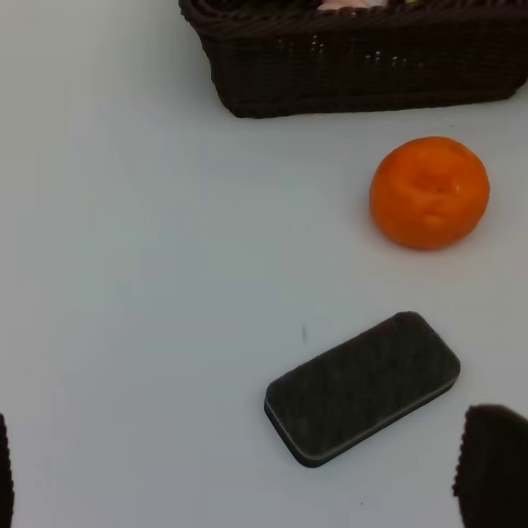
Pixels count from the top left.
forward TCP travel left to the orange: 12.0 inches
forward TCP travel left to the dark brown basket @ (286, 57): 15.0 inches
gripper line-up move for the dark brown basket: Right: 1.9 inches / up: 1.1 inches
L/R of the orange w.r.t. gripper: Right
